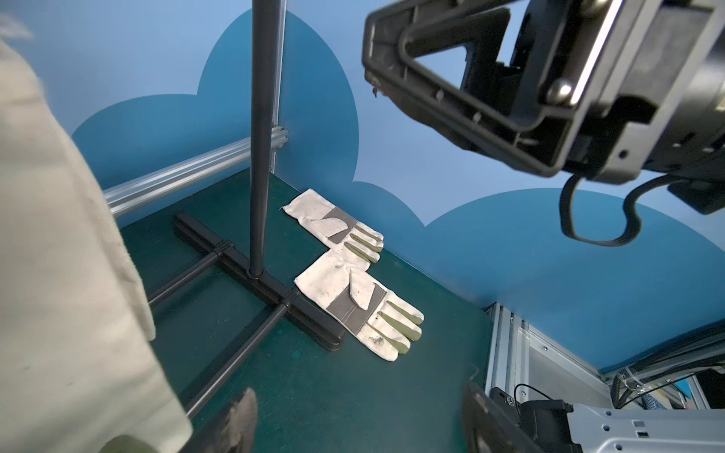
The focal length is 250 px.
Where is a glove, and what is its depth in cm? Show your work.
Location: (374, 313)
Edge pixels: (314, 263), (409, 343)
Span in pixels = √((409 - 314)² + (343 - 263)²) = 124 px
Actual span ≈ 24.0 cm
Distance from the camera = focal length × actual span / span in pixels = 250 × 24.0 / 124 = 48.4 cm
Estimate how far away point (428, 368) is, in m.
0.475
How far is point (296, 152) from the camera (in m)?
0.673
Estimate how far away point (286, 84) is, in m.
0.583
